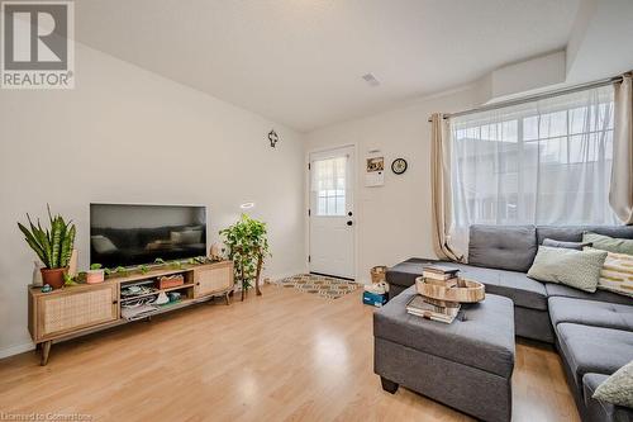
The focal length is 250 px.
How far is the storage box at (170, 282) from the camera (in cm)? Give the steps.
Opposite edges: (157, 283), (184, 279)
True span ≈ 28.0 cm
Span in the image = √((184 - 157)² + (283 - 279)²) = 27 px
Distance = focal length × true span / span in the image = 250 × 28.0 / 27 = 259.3 cm
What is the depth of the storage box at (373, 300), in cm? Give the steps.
Opposite edges: (362, 297), (387, 301)
True span ≈ 30.0 cm
Span in the image = √((387 - 362)² + (301 - 297)²) = 25 px
Distance = focal length × true span / span in the image = 250 × 30.0 / 25 = 300.0 cm
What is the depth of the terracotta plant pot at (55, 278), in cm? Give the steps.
Opposite edges: (40, 271), (67, 271)
True span ≈ 20.0 cm
Span in the image = 67 - 40 = 27 px
Distance = focal length × true span / span in the image = 250 × 20.0 / 27 = 185.2 cm
